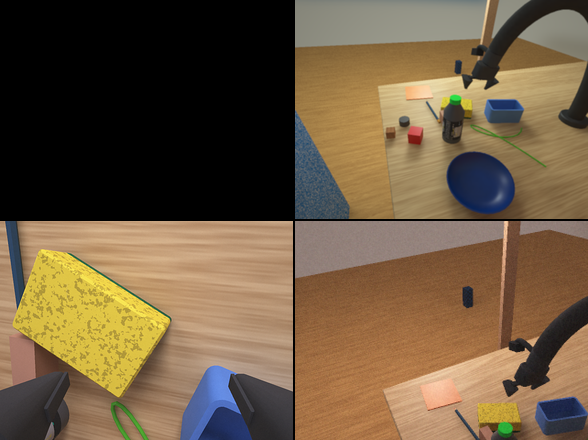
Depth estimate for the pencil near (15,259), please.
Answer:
I'd say 196 mm.
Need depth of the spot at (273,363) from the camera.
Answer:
Roughly 177 mm from the viewpoint.
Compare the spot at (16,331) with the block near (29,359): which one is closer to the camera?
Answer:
The closer one is the block near (29,359).
